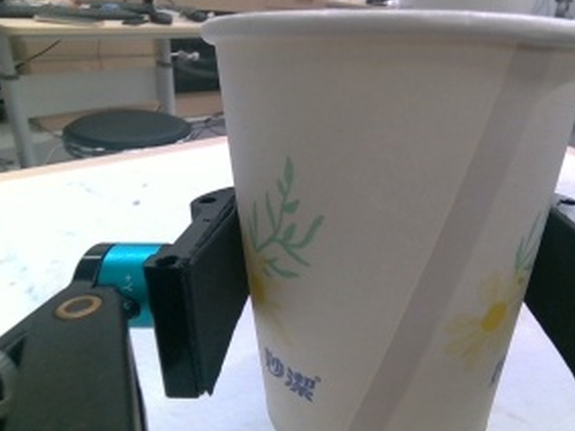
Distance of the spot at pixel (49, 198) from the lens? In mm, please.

Estimated at 371 millimetres.

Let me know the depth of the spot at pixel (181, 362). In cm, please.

Depth: 7.7 centimetres.

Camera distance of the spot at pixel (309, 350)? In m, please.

0.078 metres from the camera.

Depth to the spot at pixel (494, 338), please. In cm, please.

The spot at pixel (494, 338) sits about 7.5 centimetres away.

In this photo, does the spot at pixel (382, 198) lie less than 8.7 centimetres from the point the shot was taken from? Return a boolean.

True

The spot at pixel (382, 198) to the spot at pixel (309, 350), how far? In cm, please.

Straight line: 3.3 centimetres.

